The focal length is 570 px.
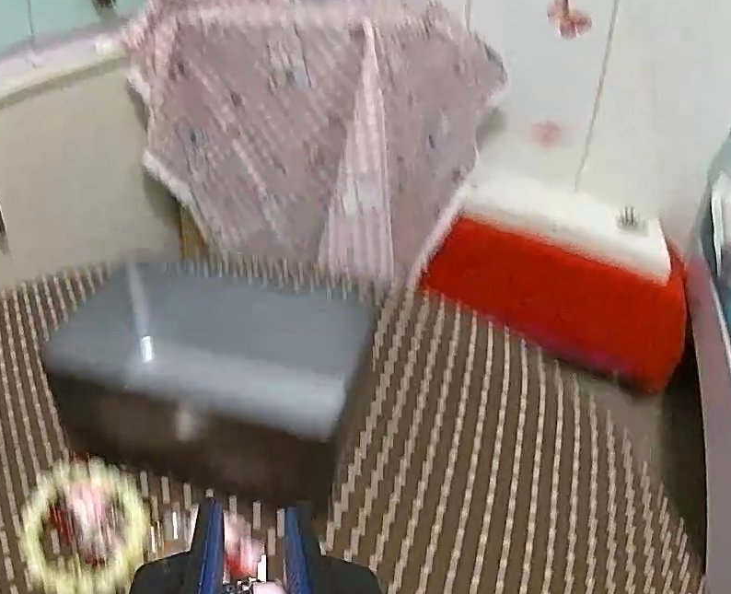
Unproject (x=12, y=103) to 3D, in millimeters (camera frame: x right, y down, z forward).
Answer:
(-538, -333, 745)

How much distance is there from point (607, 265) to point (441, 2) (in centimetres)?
82.4

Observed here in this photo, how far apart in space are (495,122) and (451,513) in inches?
58.34

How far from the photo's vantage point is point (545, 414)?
323mm

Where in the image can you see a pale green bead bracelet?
(83,537)

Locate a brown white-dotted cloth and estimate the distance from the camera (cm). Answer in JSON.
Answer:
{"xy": [483, 514], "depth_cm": 26.3}

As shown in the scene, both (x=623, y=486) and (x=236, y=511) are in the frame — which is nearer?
(x=236, y=511)

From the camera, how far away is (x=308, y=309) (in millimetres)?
295

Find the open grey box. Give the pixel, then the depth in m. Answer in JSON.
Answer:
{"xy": [216, 357], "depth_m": 0.327}

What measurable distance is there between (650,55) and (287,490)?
5.029ft

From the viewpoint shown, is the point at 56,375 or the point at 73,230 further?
the point at 73,230

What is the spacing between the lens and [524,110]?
4.991ft

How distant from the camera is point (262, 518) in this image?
0.808ft

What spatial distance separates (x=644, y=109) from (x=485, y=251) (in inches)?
25.11

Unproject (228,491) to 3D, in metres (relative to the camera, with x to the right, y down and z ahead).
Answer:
(-0.063, 0.090, 0.249)

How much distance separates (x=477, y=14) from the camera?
1430 mm

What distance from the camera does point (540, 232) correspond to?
1358 millimetres

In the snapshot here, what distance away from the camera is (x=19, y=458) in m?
0.253

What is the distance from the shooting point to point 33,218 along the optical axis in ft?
2.800
